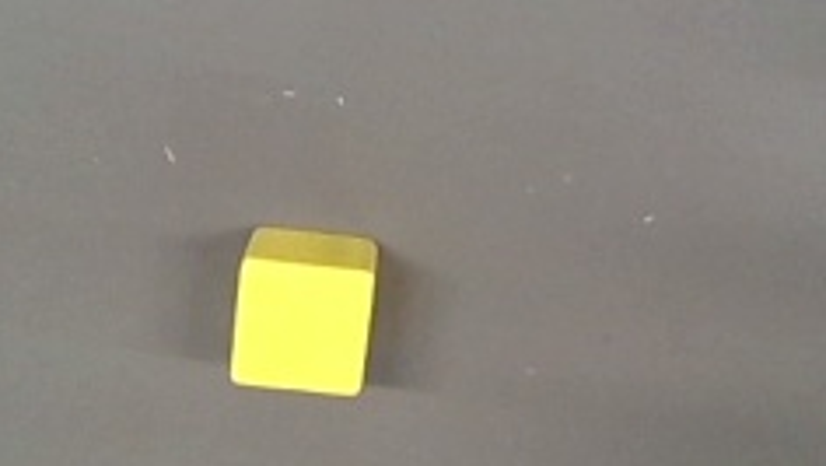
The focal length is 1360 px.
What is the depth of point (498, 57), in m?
0.532
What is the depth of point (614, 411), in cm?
55.8
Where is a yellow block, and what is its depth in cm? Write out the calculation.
Location: (309, 278)
Edges: (240, 304), (369, 318)
Size in pixels = sqrt((369 - 240)**2 + (318 - 304)**2) = 130 px
Actual size ~ 4.8 cm
Distance from the camera = focal length * actual size / size in pixels = 1360 * 4.8 / 130 = 50.2 cm
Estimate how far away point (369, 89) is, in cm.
53.6
